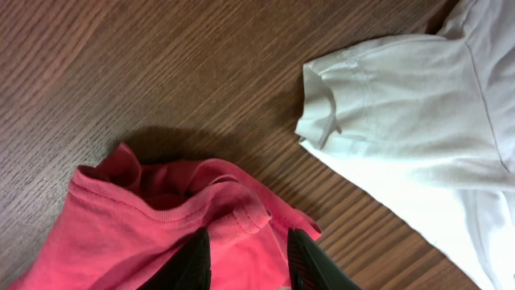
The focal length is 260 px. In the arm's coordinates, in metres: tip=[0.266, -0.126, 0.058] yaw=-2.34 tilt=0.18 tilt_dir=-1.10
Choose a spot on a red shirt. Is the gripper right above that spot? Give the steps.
Red shirt: at (161, 225)
Where the gripper would land: (250, 195)
Gap right in the picture ~ -0.045 m
Gap up in the picture ~ -0.014 m
Picture right, in the arm's axes = (cos(yaw), sin(yaw)) = (cos(-2.34), sin(-2.34)) = (-0.696, -0.718)
Picture up, in the arm's axes = (-sin(yaw), cos(yaw)) = (0.718, -0.696)
Move = gap right * picture right + gap up * picture up = -0.045 * (-0.696, -0.718) + (-0.014) * (0.718, -0.696) = (0.021, 0.042) m
New position = tip + move = (0.266, -0.126) + (0.021, 0.042) = (0.287, -0.084) m
Length of the move = sqrt(0.021**2 + 0.042**2) = 0.047 m
Lined up (within 0.02 m)? 0.047 >= 0.02, so no
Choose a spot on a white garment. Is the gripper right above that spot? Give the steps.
White garment: at (418, 138)
Where the gripper would land: (250, 195)
Gap right in the picture ~ 0.097 m
Gap up in the picture ~ 0.025 m
Picture right, in the arm's axes = (cos(yaw), sin(yaw)) = (cos(-2.34), sin(-2.34)) = (-0.696, -0.718)
Picture up, in the arm's axes = (-sin(yaw), cos(yaw)) = (0.718, -0.696)
Move = gap right * picture right + gap up * picture up = 0.097 * (-0.696, -0.718) + 0.025 * (0.718, -0.696) = (-0.050, -0.087) m
New position = tip + move = (0.266, -0.126) + (-0.050, -0.087) = (0.216, -0.213) m
Length of the move = sqrt((-0.050)**2 + (-0.087)**2) = 0.100 m
Lined up (within 0.02 m)? 0.100 >= 0.02, so no
